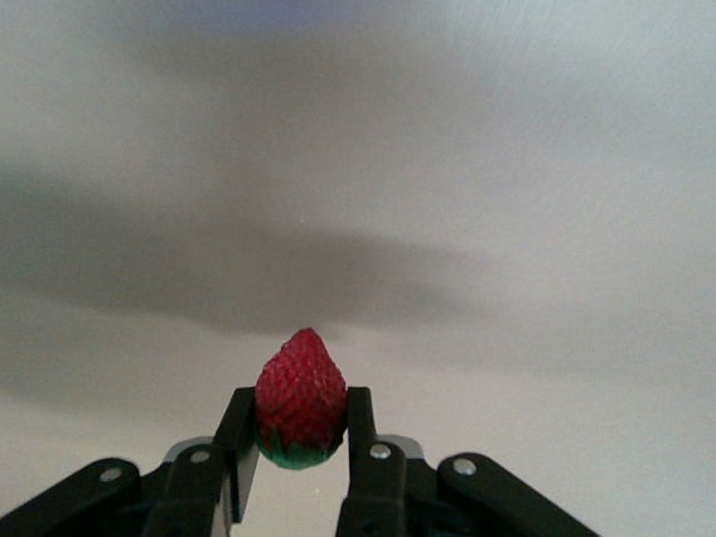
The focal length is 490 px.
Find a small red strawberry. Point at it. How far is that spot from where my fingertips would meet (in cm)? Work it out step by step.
Where the fingertips would meet: pixel (302, 414), depth ≈ 16.4 cm
Small red strawberry: pixel (301, 395), depth ≈ 13.5 cm
Forward = object depth - fingertip depth = 13.5 - 16.4 = -2.9 cm
Right of the fingertips ≈ 0.2 cm
Down from the fingertips ≈ -1.6 cm
Straight-line distance = sqrt(forward^2 + right^2 + down^2) = sqrt((-2.9)^2 + 0.2^2 + (-1.6)^2) = 3.3 cm
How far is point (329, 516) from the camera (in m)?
0.266
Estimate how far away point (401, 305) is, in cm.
19.9
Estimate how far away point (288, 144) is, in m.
0.170
